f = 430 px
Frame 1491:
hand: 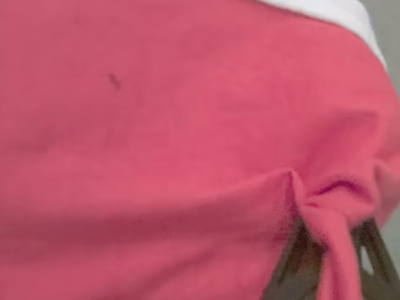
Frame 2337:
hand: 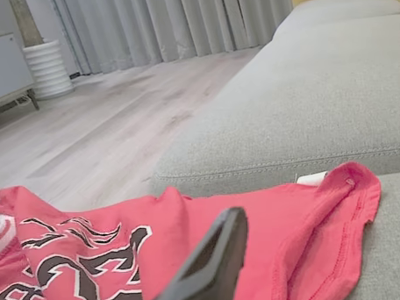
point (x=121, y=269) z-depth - 12.4 inches.
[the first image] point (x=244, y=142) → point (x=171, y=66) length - 1.6 inches.
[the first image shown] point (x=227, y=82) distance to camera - 7.3 inches.
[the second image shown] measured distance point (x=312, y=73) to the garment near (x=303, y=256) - 22.9 inches.
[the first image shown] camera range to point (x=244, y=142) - 6.7 inches.
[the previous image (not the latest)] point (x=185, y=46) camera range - 7.4 inches.
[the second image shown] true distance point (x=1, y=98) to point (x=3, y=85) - 3.1 inches.
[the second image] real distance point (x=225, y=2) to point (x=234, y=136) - 124.4 inches.
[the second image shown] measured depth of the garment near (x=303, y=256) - 10.1 inches.
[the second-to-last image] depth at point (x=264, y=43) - 7.9 inches.
